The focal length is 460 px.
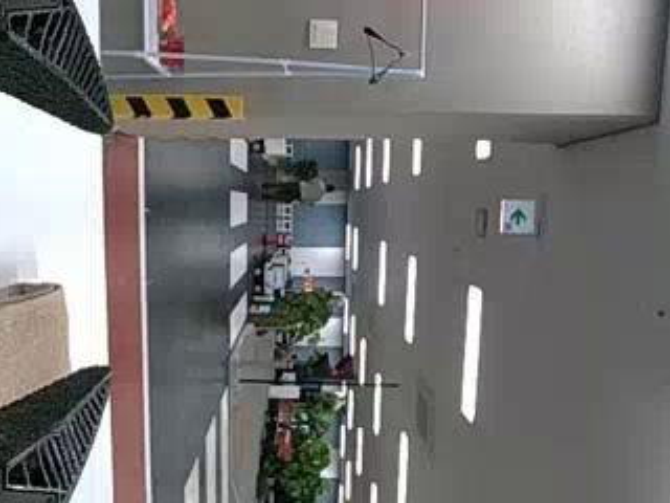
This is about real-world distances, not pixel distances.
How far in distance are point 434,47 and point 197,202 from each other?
10.661 feet

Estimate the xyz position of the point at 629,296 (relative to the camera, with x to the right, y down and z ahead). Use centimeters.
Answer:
(144.1, 22.1, 235.9)

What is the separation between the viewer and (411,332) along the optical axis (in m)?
6.720

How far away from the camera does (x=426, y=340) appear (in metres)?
5.994

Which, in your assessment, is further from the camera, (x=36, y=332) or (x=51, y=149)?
(x=51, y=149)

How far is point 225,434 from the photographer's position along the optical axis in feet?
20.572

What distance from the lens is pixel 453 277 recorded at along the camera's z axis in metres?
4.994

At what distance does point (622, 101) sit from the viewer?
216.1cm

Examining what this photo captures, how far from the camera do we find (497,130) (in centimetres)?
256.5

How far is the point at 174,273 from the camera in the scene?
3.864 m

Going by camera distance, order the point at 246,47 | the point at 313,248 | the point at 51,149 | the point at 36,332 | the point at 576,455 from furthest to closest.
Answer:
the point at 313,248
the point at 576,455
the point at 246,47
the point at 51,149
the point at 36,332

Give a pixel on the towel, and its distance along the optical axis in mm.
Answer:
(7, 351), 356 mm

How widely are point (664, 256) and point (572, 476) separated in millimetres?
1465

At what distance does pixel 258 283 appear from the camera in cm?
987.0

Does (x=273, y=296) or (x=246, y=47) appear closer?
(x=246, y=47)

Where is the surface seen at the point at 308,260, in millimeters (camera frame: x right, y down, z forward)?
(-710, 244, 11914)

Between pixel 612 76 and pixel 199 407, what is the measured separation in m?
4.568

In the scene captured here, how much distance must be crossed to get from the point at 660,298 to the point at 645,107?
865 mm
